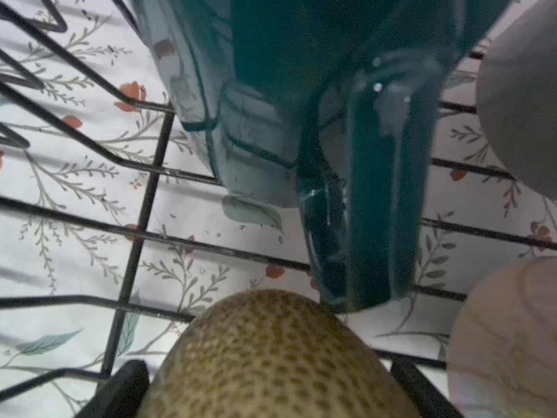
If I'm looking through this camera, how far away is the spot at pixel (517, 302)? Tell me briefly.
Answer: Relative to the camera, the spot at pixel (517, 302) sits at a depth of 4.2 inches.
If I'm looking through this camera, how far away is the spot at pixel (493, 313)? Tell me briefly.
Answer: Relative to the camera, the spot at pixel (493, 313) sits at a depth of 4.4 inches.
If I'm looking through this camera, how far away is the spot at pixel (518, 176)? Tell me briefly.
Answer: Relative to the camera, the spot at pixel (518, 176) sits at a depth of 5.4 inches.
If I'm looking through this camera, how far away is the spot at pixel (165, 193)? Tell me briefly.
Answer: Relative to the camera, the spot at pixel (165, 193) sits at a depth of 6.1 inches.
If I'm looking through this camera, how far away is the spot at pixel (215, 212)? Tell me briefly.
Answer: Relative to the camera, the spot at pixel (215, 212) sits at a depth of 6.1 inches.
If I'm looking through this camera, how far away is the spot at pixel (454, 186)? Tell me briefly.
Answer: Relative to the camera, the spot at pixel (454, 186) sits at a depth of 6.5 inches.
